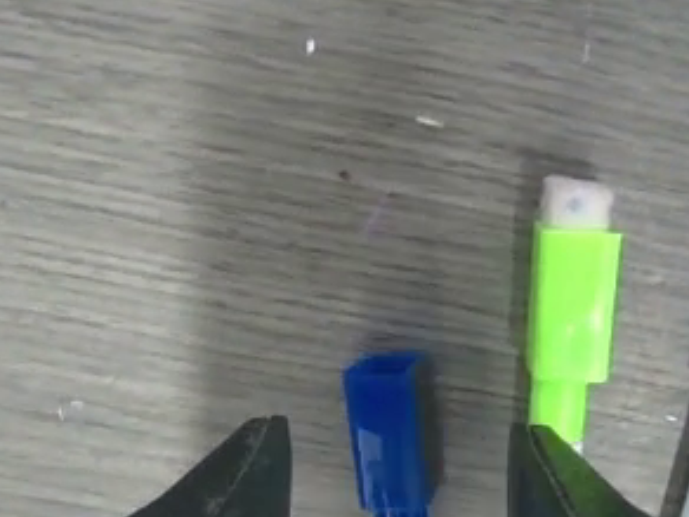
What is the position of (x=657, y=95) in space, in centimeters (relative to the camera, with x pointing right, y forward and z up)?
(4.9, 15.8, 2.5)

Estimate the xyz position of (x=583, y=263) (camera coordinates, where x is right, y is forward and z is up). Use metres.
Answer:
(0.036, 0.152, -0.001)

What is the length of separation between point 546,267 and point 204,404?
6.1 centimetres

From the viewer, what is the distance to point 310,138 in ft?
0.533

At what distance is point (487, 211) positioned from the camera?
0.163 meters

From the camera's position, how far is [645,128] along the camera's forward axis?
0.523ft

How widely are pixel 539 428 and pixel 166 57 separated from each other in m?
0.080

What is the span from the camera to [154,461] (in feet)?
0.567

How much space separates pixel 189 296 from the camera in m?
0.168

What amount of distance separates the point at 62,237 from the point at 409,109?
5.9 centimetres

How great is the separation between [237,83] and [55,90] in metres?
0.028

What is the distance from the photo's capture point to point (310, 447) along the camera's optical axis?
0.171 metres

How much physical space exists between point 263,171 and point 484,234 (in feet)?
0.120

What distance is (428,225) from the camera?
0.164 m

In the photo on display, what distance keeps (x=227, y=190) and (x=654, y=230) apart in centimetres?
6.9

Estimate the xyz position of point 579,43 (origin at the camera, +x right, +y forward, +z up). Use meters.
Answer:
(0.037, 0.158, 0.033)

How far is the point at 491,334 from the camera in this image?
6.55 inches

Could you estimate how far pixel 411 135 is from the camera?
0.162 meters
